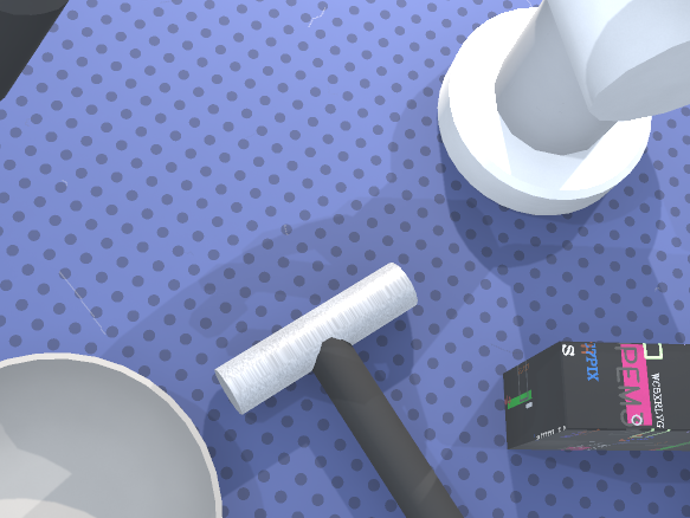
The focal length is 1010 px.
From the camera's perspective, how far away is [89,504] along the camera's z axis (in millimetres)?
502

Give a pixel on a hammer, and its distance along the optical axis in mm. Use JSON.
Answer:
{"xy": [363, 408], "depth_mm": 514}

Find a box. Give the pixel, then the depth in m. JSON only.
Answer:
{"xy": [663, 397], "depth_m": 0.472}

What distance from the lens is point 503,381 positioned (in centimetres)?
55.5

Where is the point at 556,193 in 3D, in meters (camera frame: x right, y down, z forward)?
(0.116, -0.036, 0.555)

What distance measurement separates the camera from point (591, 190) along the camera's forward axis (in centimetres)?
55.9

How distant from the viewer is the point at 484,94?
1.851ft

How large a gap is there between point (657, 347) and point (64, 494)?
0.295 m

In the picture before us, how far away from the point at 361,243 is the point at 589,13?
194mm

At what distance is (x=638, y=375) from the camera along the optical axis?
0.473 meters

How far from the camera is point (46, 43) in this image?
0.570 metres

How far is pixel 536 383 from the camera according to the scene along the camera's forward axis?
19.75 inches

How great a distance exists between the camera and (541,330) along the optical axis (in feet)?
1.861

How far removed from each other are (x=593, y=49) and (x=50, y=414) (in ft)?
1.021

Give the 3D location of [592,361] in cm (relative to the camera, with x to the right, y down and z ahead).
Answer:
(11.5, 4.7, 47.1)
